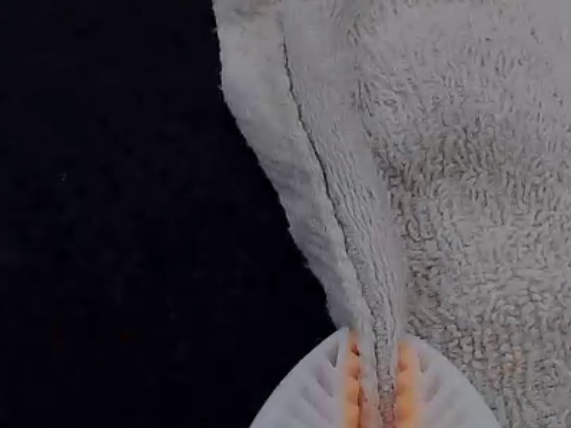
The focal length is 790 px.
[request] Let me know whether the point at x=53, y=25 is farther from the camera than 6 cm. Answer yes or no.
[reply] Yes.
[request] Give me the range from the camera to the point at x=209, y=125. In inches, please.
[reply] About 5.1 in.
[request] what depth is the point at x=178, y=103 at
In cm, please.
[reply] About 13.1 cm.
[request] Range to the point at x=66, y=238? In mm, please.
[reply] About 123 mm.
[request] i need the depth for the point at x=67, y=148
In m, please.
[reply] About 0.129 m.
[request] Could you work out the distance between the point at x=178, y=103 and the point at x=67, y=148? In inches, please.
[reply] About 0.8 in.
